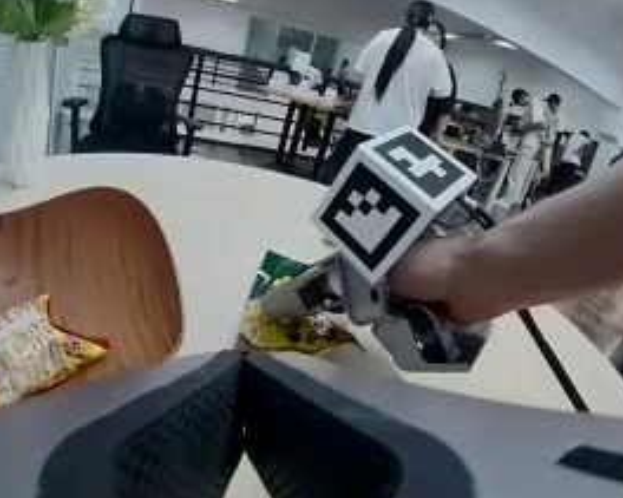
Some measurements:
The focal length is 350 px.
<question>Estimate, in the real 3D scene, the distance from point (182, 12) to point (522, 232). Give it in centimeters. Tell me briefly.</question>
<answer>Straight-line distance, point (182, 12) to point (522, 232): 430.3 centimeters.</answer>
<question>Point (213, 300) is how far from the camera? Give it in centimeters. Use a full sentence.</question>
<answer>Looking through the camera, point (213, 300) is about 35.3 centimeters away.</answer>
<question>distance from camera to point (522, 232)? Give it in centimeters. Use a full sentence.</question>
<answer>In camera coordinates, point (522, 232) has a depth of 21.1 centimeters.</answer>
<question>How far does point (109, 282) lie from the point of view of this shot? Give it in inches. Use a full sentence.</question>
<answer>Point (109, 282) has a depth from the camera of 10.9 inches.</answer>
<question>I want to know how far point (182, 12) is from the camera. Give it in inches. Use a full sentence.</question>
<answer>The distance from the camera to point (182, 12) is 128.2 inches.</answer>
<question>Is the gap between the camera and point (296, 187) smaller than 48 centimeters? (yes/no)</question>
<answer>no</answer>
